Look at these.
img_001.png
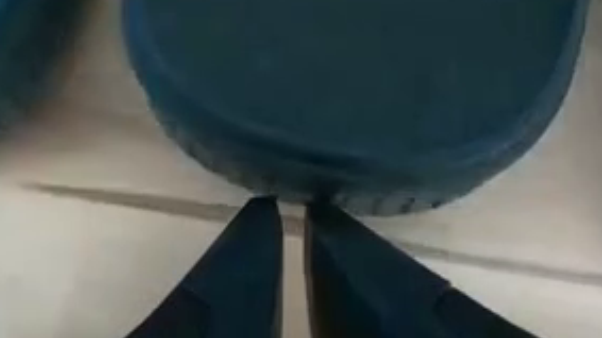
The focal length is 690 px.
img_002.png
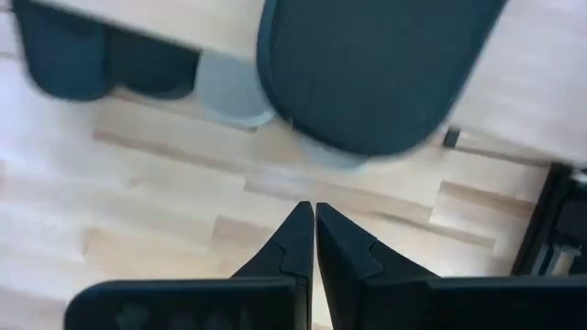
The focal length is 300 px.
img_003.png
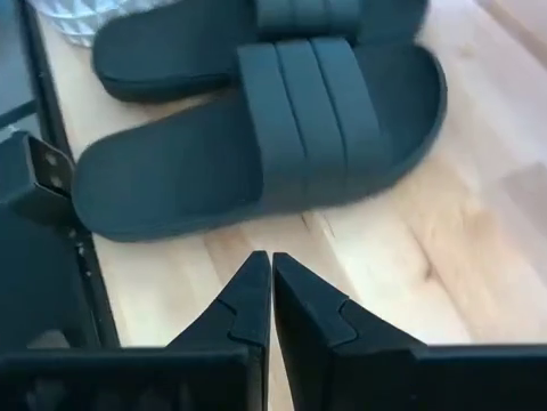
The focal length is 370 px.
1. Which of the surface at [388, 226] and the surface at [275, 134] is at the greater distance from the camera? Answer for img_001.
surface at [388, 226]
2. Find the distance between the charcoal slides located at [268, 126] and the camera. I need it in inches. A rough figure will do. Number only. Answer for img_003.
8
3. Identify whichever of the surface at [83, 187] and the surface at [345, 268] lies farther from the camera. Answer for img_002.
surface at [83, 187]
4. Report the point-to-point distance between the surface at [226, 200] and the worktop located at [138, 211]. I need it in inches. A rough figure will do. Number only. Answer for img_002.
4
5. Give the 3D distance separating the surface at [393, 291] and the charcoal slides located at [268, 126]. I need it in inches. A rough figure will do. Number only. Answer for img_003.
5
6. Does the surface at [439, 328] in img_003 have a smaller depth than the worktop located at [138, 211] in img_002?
yes
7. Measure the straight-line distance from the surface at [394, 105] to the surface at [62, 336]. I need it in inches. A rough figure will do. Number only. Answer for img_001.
3
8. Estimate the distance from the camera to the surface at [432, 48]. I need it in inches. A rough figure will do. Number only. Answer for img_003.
11
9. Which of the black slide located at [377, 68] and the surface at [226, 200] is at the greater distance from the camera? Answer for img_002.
surface at [226, 200]
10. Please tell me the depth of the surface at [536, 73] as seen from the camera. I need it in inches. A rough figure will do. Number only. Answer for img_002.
5
